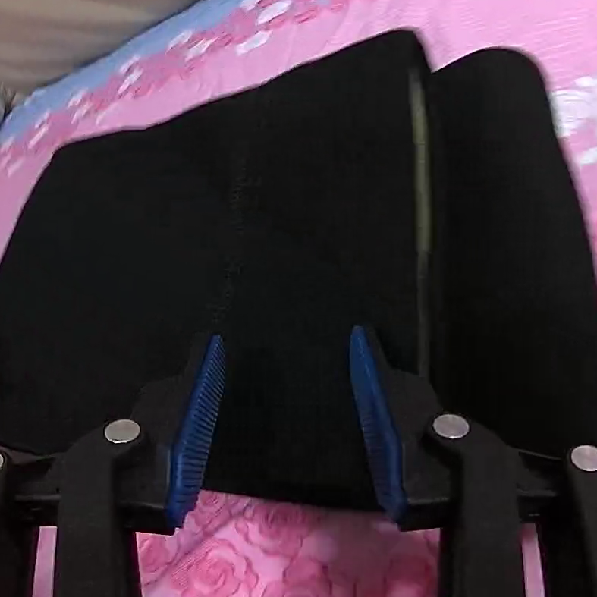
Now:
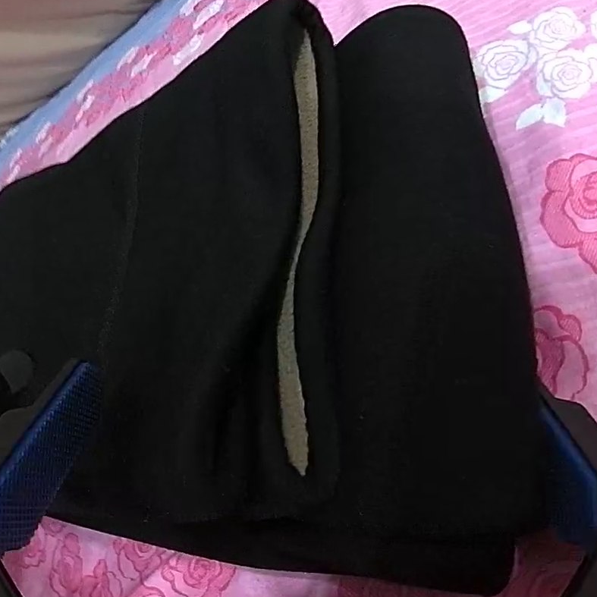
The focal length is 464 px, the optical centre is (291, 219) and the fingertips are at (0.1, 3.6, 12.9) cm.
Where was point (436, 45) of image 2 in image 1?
[527, 91]
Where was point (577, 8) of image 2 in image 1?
out of view
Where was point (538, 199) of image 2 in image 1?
out of view
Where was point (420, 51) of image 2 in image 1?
[513, 93]
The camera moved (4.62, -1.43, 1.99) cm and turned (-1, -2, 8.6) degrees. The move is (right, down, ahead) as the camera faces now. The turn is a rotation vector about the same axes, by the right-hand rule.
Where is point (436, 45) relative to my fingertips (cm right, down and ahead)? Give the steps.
Match in image 1: (527, 91)
Lens distortion: too large to triangulate
Depth by eye ~ 15.5 cm
Right of the camera ~ 5.3 cm
Down from the camera ~ -6.3 cm
From the fingertips = (right, down, depth) - fingertips = (5.3, -6.3, 15.5) - (0.1, 3.6, 12.9) = (5.2, -9.9, 2.6) cm
Between the fingers? no
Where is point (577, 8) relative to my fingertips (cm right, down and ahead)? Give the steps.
Match in image 1: out of view, so can't triangulate
Depth by eye ~ 14.9 cm
Right of the camera ~ 11.7 cm
Down from the camera ~ -8.6 cm
From the fingertips = (right, down, depth) - fingertips = (11.7, -8.6, 14.9) - (0.1, 3.6, 12.9) = (11.6, -12.2, 2.0) cm
Between the fingers? no
